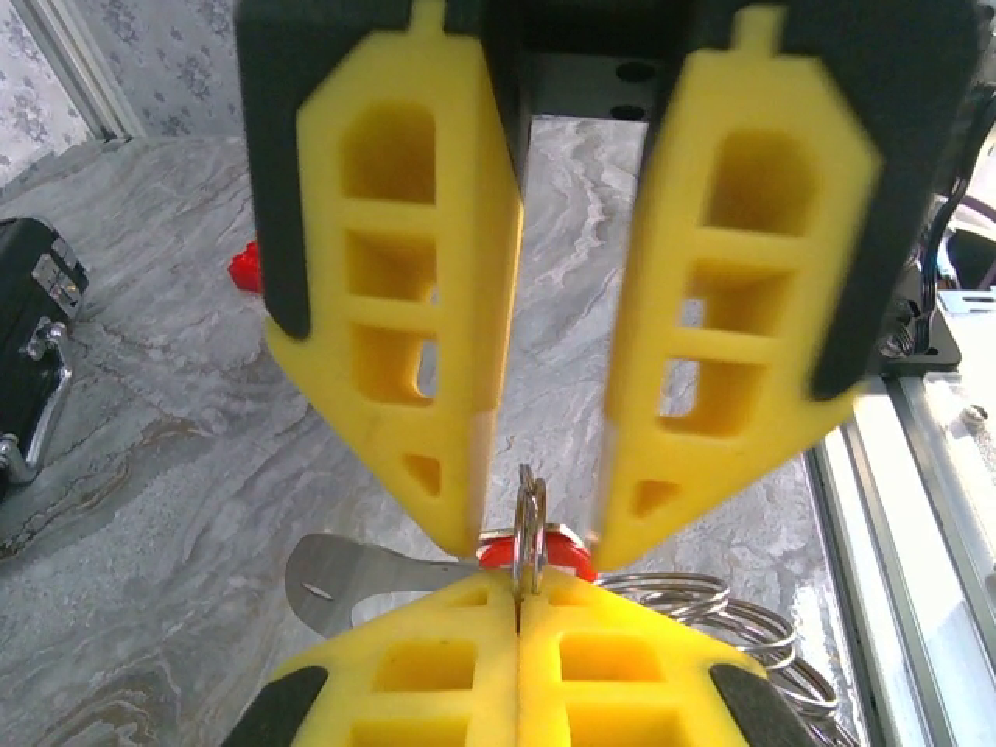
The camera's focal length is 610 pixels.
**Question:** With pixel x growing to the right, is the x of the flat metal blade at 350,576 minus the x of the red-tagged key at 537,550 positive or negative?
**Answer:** negative

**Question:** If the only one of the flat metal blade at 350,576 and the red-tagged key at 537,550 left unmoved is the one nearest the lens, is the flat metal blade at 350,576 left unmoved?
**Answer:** no

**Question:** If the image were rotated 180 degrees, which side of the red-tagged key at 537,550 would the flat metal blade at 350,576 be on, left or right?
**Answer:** right

